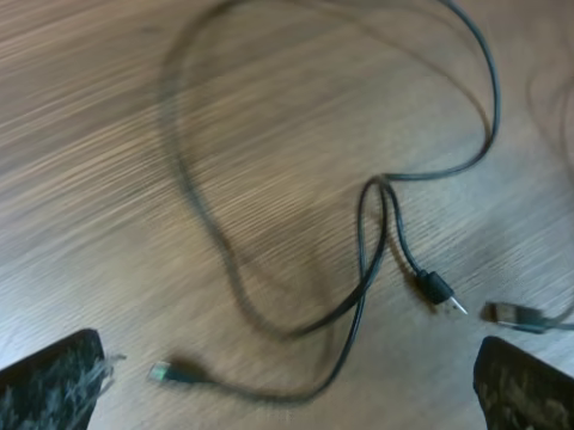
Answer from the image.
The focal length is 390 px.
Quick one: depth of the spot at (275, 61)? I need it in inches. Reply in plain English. Along the camera's viewing axis, the spot at (275, 61) is 9.1 inches out.
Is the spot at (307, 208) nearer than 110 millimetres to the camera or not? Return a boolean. False
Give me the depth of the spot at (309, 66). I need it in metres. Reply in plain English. Relative to the camera, the spot at (309, 66) sits at a depth of 0.235 metres.
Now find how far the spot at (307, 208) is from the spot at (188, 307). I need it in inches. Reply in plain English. The vector from the spot at (188, 307) to the spot at (307, 208) has a length of 3.3 inches.
